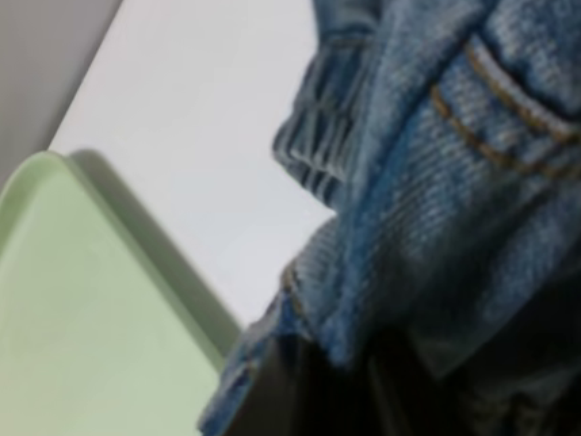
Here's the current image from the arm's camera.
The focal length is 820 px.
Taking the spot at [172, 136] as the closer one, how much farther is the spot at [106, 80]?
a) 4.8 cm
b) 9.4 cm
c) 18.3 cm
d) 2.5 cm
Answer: a
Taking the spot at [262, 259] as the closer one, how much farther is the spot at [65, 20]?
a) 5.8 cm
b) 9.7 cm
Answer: b
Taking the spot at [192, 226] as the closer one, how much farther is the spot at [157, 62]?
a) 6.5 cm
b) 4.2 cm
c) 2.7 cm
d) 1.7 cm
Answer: b
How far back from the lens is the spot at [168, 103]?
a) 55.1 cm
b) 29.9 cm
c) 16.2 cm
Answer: b
